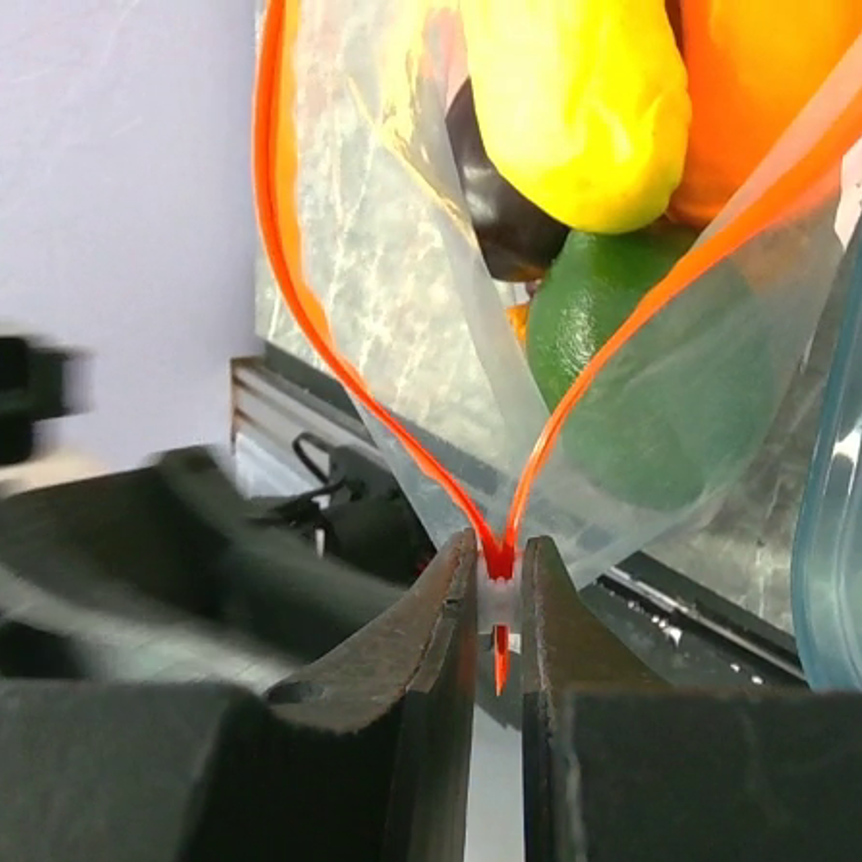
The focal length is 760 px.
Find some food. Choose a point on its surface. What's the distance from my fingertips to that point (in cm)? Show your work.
Where the fingertips would meet: pixel (502, 554), depth ≈ 14.9 cm
Food: pixel (576, 78), depth ≈ 16.3 cm
Forward = object depth − fingertip depth = 16.3 − 14.9 = 1.4 cm
Right of the fingertips ≈ 1.6 cm
Down from the fingertips ≈ -10.1 cm
Straight-line distance = √(forward² + right² + down²) = √(1.4² + 1.6² + (-10.1)²) = 10.3 cm
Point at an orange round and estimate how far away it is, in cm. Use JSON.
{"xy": [760, 57], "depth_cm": 16.3}
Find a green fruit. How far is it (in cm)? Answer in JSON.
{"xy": [675, 416], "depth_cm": 20.6}
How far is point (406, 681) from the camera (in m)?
0.079
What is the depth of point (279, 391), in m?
0.634
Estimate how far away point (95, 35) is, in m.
0.538
